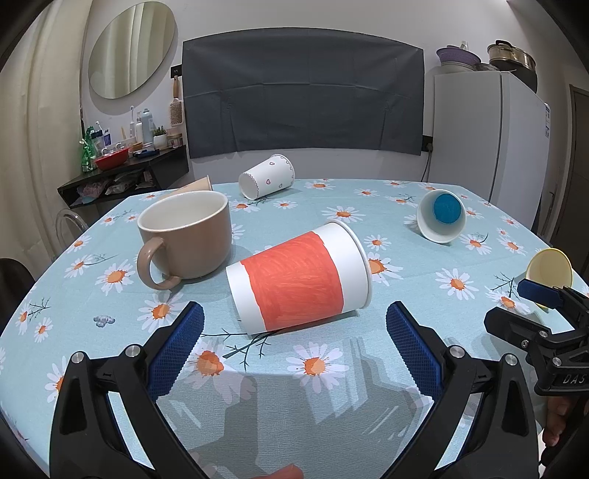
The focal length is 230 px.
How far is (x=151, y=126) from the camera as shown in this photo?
824mm

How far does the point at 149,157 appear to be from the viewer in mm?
717

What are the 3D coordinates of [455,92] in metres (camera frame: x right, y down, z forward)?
(0.739, -0.676, 0.671)

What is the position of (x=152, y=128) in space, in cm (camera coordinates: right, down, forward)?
(-67.2, -53.0, 83.1)

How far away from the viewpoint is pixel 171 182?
2.682ft

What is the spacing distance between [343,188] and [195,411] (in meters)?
0.459

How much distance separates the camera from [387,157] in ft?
3.297

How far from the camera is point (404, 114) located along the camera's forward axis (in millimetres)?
890

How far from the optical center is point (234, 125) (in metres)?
0.896

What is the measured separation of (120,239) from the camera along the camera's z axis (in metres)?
0.291

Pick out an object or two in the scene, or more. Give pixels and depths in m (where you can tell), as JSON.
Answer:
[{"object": "cluttered shelf", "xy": [122, 162], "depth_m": 0.708}, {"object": "brown mug", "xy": [188, 236], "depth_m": 0.176}, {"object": "fridge", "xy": [486, 136]}, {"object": "heart-print cup", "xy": [267, 177], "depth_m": 0.394}, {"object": "red band", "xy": [295, 276]}]

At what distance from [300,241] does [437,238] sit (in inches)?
9.23

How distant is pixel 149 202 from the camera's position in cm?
43.5

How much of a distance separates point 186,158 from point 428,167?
123.8cm

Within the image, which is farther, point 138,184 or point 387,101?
point 387,101

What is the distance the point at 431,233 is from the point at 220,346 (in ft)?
1.011

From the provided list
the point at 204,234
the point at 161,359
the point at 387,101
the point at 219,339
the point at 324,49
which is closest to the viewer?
the point at 161,359

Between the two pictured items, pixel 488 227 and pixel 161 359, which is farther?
pixel 488 227
